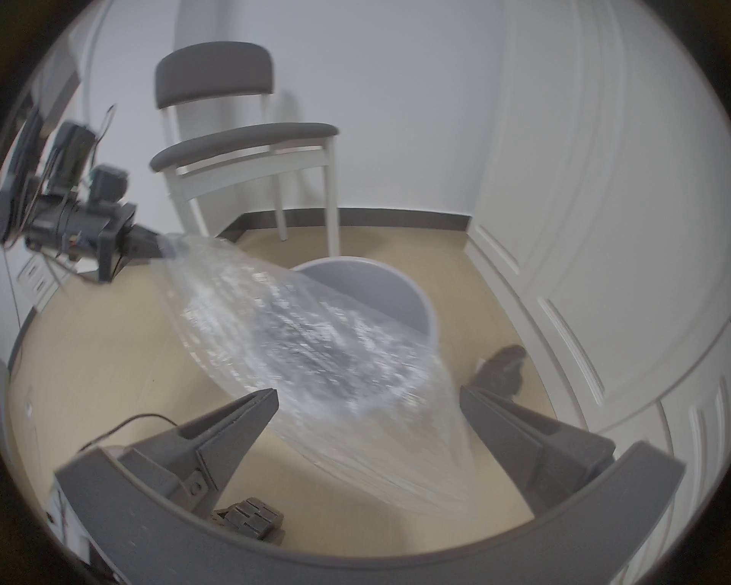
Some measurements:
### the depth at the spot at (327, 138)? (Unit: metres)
0.364 metres.

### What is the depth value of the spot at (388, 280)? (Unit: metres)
Approximately 0.302 metres.

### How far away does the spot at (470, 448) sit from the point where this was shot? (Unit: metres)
The spot at (470, 448) sits about 0.295 metres away.

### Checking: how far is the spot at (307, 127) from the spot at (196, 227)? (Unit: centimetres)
approx 59.3 centimetres

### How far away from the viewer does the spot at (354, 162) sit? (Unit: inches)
Roughly 29.1 inches from the viewpoint.

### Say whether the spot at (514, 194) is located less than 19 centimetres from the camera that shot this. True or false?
false

